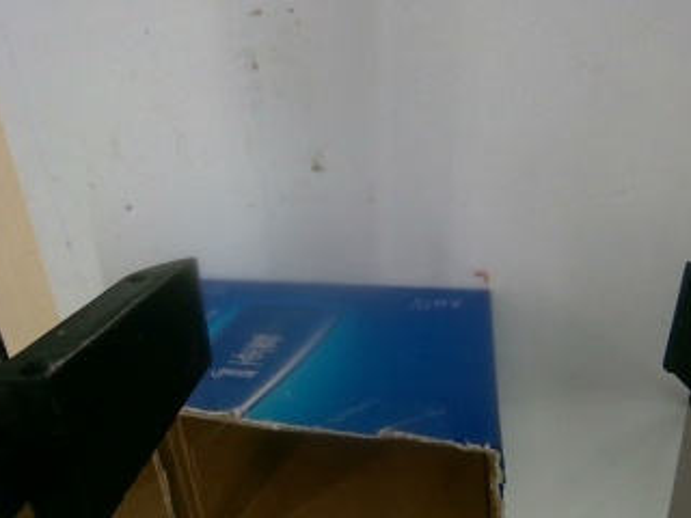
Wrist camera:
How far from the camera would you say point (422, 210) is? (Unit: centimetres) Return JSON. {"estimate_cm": 31.3}
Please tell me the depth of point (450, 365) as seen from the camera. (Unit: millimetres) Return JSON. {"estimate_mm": 227}
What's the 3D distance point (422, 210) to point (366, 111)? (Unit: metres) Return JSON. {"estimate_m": 0.074}
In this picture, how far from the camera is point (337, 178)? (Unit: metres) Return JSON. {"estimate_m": 0.322}
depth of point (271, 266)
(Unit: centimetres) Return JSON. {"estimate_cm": 35.7}
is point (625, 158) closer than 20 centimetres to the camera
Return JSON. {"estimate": false}
